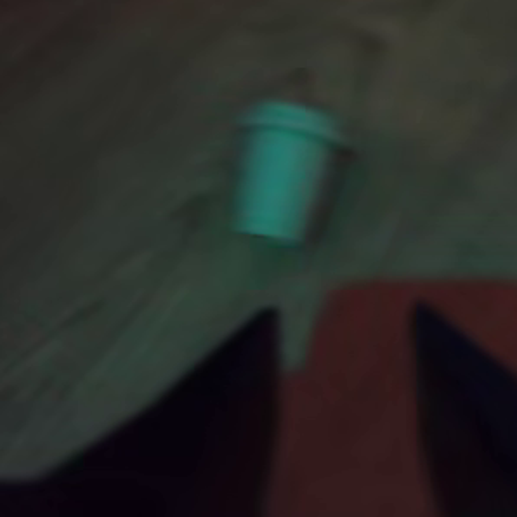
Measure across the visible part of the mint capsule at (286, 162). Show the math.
Actual span ≈ 4.5 cm
Edge pixels: (269, 237), (300, 105)
Apparent span = √((300 − 269)² + (237 − 105)²) = 136 px
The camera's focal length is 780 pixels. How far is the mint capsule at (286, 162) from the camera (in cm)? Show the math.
Distance from the camera = focal length × actual span / apparent span = 780 × 4.5 / 136 = 25.8 cm
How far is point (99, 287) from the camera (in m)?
0.29
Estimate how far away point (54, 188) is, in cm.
31.4
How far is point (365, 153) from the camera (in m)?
0.28
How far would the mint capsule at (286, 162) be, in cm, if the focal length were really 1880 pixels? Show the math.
Distance from the camera = focal length × actual span / apparent span = 1880 × 4.5 / 136 = 62.2 cm
